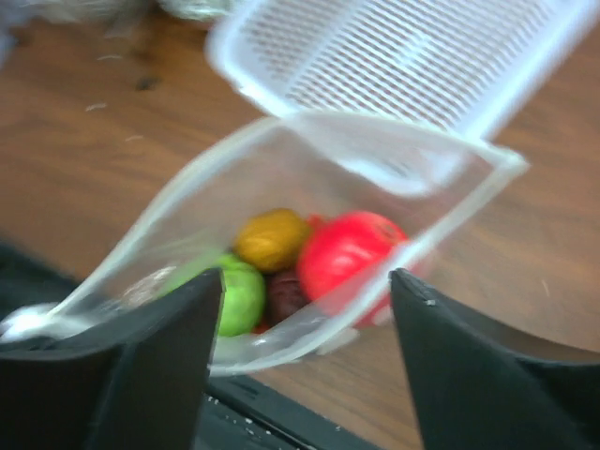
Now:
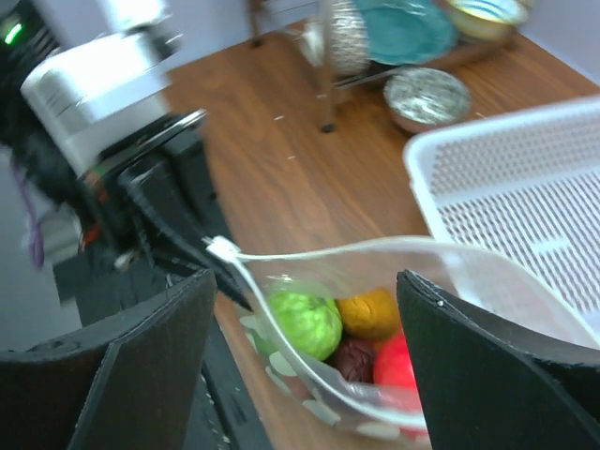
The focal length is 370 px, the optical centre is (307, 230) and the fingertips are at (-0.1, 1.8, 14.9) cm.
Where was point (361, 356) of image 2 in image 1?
[288, 287]
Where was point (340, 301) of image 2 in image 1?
[239, 252]
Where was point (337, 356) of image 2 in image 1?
[271, 302]
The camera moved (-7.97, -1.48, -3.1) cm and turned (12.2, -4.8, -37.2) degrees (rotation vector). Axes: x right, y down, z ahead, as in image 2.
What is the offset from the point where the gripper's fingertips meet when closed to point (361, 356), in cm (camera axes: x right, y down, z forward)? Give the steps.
In image 1: (288, 287)
Lens distortion: small
Corrected for the turn = (288, 287) rotated by (-12.2, 4.8, 37.2) degrees = (259, 351)
Parallax in x = 259 - 361 = -102 px
Pixels from centre = 259 - 307 = -48 px
Depth = (focal length * move right - pixels from centre * move ahead) / parallax = (370 * (-7.97) - (-48) * (-3.1)) / (-102) = (-2948.9 - 148.8) / (-102) = -3097.7 / (-102) = 30.4 cm
Right of the camera = (x - centre x) * depth / focal length = (361 - 307) * 30.4 / 370 = 4.4 cm
Down from the camera = (y - centre y) * depth / focal length = (356 - 230) * 30.4 / 370 = 10.4 cm
From the fingertips = (right, down, depth) - fingertips = (4.4, 10.4, 30.4) - (-0.1, 1.8, 14.9) = (4.5, 8.6, 15.5) cm
Is that point where the fingertips would close? no
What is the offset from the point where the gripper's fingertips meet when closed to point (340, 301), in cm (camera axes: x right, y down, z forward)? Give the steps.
In image 1: (239, 252)
Lens distortion: small
Corrected for the turn = (239, 252) rotated by (-12.2, 4.8, 37.2) degrees = (243, 290)
Parallax in x = 243 - 340 = -97 px
Pixels from centre = 243 - 307 = -64 px
Depth = (focal length * move right - pixels from centre * move ahead) / parallax = (370 * (-7.97) - (-64) * (-3.1)) / (-97) = (-2948.9 - 198.4) / (-97) = -3147.3 / (-97) = 32.4 cm
Right of the camera = (x - centre x) * depth / focal length = (340 - 307) * 32.4 / 370 = 2.9 cm
Down from the camera = (y - centre y) * depth / focal length = (301 - 230) * 32.4 / 370 = 6.2 cm
From the fingertips = (right, down, depth) - fingertips = (2.9, 6.2, 32.4) - (-0.1, 1.8, 14.9) = (3.0, 4.4, 17.5) cm
Is that point where the fingertips would close? no
